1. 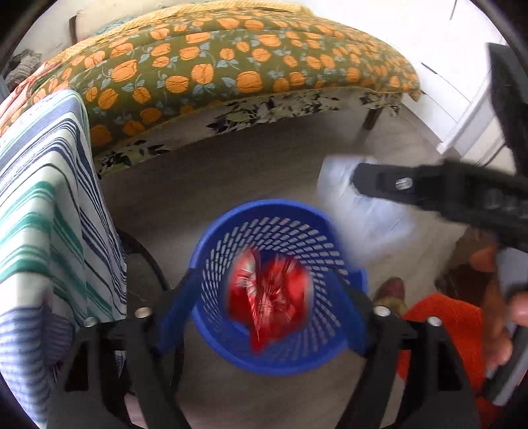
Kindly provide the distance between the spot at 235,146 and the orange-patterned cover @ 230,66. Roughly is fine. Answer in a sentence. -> I'd say 17 in.
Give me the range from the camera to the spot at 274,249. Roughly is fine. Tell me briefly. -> 17 in from the camera.
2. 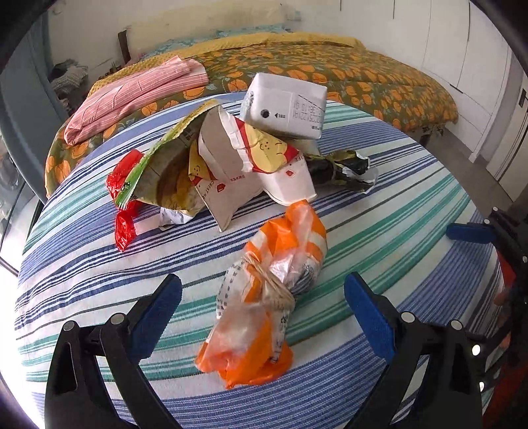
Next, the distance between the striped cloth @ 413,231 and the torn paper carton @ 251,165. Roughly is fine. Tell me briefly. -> Around 6 in.
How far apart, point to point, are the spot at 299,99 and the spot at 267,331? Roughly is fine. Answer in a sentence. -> It's about 5 in.
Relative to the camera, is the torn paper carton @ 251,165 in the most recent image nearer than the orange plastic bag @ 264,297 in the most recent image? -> No.
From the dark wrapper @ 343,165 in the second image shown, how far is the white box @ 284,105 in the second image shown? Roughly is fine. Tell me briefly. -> Close to 3 in.
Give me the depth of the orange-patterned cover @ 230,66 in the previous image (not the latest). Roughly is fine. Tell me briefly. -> Roughly 11 in.
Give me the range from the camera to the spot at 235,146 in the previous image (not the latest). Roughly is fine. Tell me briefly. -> Estimated at 28 in.
